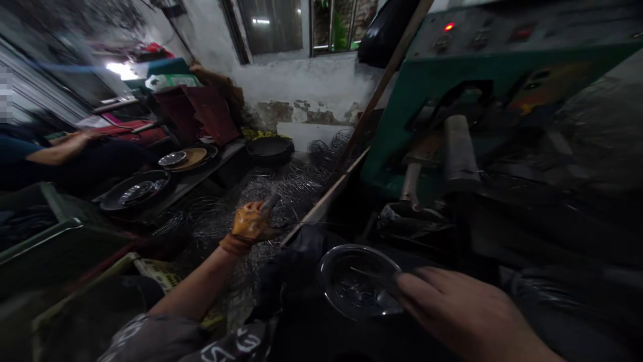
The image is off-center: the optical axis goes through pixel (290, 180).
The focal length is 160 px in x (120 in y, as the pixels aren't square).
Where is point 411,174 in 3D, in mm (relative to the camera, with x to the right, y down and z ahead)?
(413, -28, 535)

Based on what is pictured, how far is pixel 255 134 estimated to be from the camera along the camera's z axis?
1.634 meters

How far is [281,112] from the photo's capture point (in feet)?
4.795

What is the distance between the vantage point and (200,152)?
1.224 metres

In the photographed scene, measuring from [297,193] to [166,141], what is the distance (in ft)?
6.021

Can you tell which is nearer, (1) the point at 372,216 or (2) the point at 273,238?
(2) the point at 273,238

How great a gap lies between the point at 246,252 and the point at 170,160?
1.171 m

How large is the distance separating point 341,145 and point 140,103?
1.655 meters

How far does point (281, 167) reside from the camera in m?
1.335

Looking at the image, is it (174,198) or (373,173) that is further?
(174,198)

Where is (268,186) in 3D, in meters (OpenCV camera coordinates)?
(-0.183, 0.054, 1.276)

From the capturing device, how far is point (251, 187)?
4.421 ft

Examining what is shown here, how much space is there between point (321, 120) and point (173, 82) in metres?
1.085

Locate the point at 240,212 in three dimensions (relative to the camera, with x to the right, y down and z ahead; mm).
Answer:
(-116, 97, 366)

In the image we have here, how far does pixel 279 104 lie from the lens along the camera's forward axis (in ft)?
4.541

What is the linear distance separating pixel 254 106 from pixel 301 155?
2.482ft

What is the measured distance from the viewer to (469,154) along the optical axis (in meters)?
0.277

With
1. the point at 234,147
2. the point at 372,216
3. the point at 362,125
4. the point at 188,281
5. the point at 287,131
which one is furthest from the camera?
the point at 287,131

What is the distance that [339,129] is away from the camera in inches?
53.21

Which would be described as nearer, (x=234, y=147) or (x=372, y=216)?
(x=372, y=216)

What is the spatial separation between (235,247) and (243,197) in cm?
109.0

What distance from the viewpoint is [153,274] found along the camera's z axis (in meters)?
0.716

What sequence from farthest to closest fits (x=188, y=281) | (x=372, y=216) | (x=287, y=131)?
(x=287, y=131)
(x=372, y=216)
(x=188, y=281)
